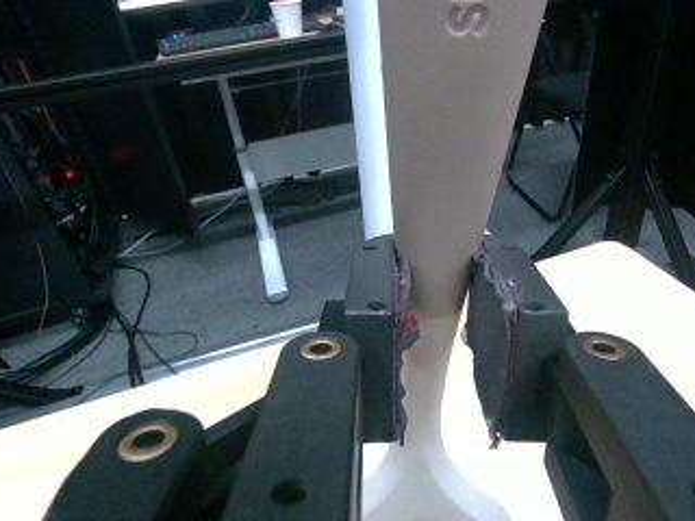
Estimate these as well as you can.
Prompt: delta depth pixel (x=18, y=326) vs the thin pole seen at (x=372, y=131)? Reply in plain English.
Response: The range offset of pixel (x=18, y=326) beyond the thin pole seen at (x=372, y=131) is 1.24 m.

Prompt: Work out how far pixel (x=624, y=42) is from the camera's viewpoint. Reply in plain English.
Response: The distance from the camera to pixel (x=624, y=42) is 1.22 m.

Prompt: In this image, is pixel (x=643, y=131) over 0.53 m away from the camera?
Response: Yes

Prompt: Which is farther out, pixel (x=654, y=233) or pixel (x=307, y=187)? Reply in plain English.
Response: Of the pair pixel (x=654, y=233) and pixel (x=307, y=187), the one farther out is pixel (x=307, y=187).

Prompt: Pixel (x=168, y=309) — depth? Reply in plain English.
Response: The range from the camera to pixel (x=168, y=309) is 1.51 m.

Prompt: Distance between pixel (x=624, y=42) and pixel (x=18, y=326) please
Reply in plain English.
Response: Between pixel (x=624, y=42) and pixel (x=18, y=326), the distance is 1.88 m.

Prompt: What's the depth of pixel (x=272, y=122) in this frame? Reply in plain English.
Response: From where the picture was taken, pixel (x=272, y=122) is about 1.62 m away.

